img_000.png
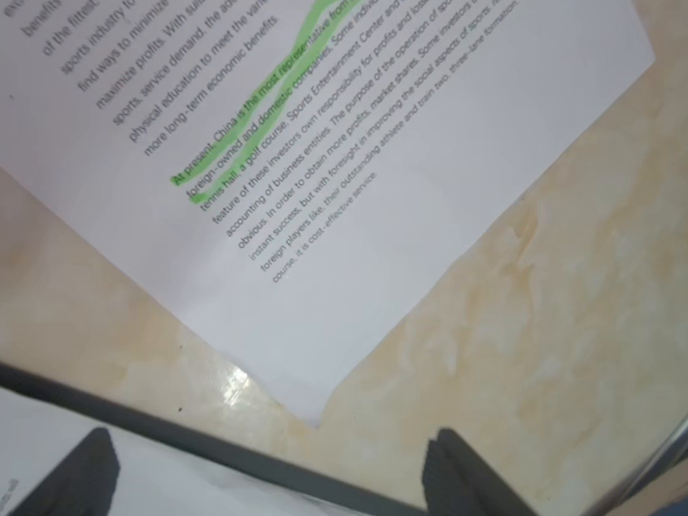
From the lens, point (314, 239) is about 0.157 m away.
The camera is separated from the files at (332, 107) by 0.143 m.
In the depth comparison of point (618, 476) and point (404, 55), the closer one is point (404, 55).
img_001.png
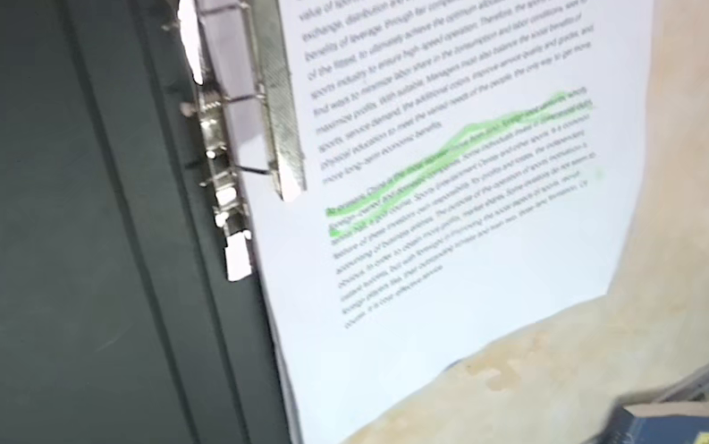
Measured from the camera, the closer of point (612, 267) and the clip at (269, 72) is the clip at (269, 72).
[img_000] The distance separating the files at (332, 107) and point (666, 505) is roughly 0.311 m.
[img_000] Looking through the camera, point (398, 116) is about 0.156 m away.
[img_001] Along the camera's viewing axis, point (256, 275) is 0.225 m out.
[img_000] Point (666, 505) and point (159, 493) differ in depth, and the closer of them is point (159, 493).
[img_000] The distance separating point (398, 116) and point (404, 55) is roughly 0.020 m.
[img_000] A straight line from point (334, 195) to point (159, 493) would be 0.130 m long.
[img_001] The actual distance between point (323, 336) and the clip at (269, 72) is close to 0.111 m.
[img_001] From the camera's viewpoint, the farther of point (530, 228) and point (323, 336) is point (530, 228).
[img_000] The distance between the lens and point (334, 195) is 0.155 m.
